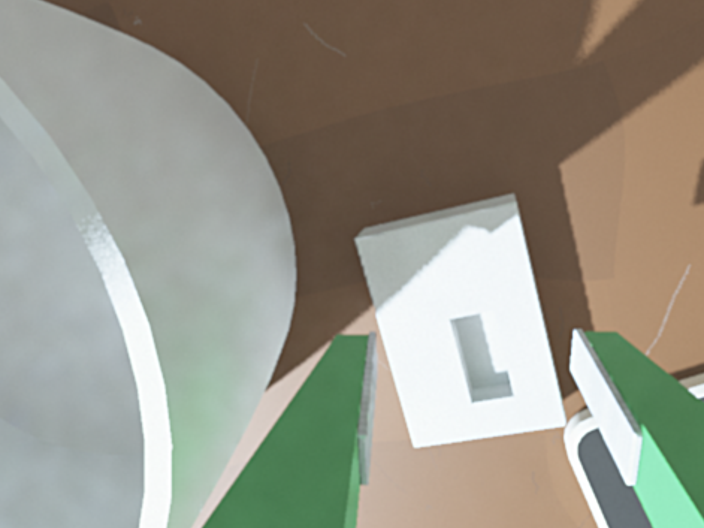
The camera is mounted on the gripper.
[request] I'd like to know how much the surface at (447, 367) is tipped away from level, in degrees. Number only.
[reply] 0
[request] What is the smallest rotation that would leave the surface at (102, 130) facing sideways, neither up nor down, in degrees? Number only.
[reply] 2
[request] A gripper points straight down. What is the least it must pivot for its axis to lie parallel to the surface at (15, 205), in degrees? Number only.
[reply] 90
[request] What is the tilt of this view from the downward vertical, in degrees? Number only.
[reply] 21
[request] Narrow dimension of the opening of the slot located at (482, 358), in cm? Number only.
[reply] 1.2
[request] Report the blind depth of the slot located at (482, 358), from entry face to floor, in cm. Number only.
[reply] 0.8
